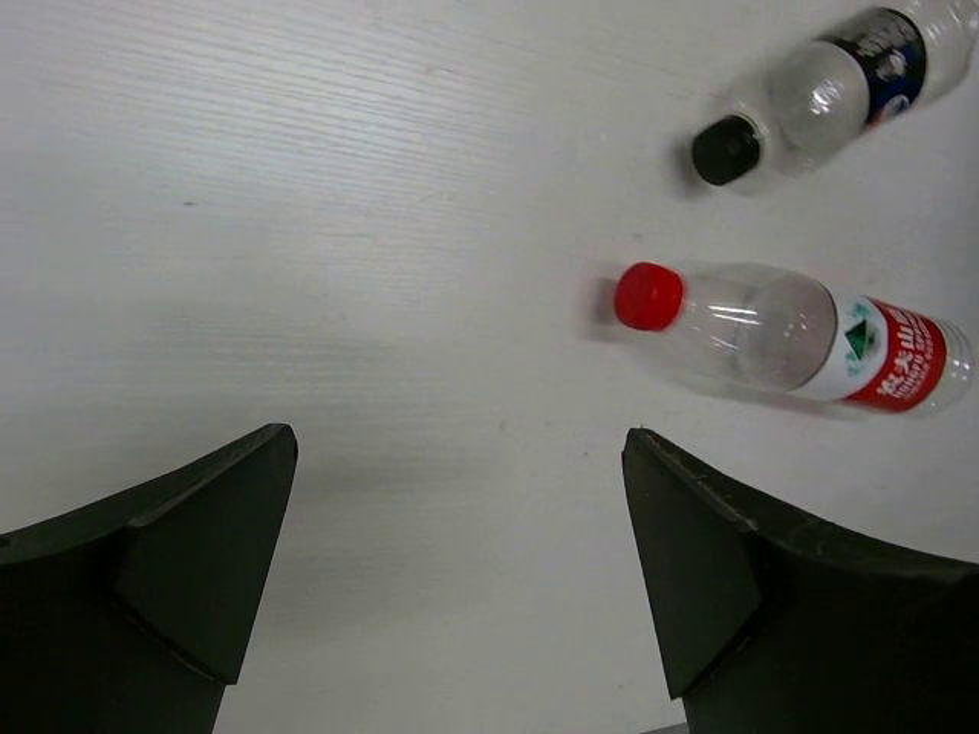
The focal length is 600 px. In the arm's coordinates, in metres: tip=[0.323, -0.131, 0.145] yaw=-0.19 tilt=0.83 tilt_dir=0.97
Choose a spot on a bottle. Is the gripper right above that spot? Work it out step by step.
Bottle: at (759, 328)
Going straight down, the gripper lands at: (353, 371)
Error right in the image ≈ 0.207 m
Error up in the image ≈ 0.016 m
Image right, in the arm's axes = (cos(yaw), sin(yaw)) = (cos(-0.19), sin(-0.19)) = (0.982, -0.189)
Image up, in the arm's axes = (-sin(yaw), cos(yaw)) = (0.189, 0.982)
Move = error right × image right + error up × image up = 0.207 × (0.982, -0.189) + 0.016 × (0.189, 0.982) = (0.206, -0.023) m
New position = tip + move = (0.323, -0.131) + (0.206, -0.023) = (0.529, -0.154) m
Distance to move = √(0.206² + (-0.023)²) = 0.207 m
Lined up (within 0.02 m)? 0.207 ≥ 0.02, so no
